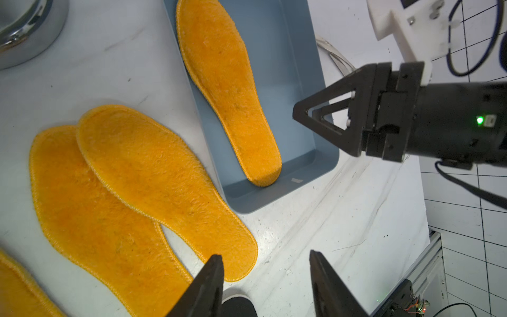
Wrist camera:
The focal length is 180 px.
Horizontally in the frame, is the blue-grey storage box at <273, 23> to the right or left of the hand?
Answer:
Right
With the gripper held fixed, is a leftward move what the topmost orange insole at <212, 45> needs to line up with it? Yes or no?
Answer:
No
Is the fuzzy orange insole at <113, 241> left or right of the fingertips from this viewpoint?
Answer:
Left
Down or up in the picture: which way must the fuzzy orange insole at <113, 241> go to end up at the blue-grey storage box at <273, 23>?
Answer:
Up
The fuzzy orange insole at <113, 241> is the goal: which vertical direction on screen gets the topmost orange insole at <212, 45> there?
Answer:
Down
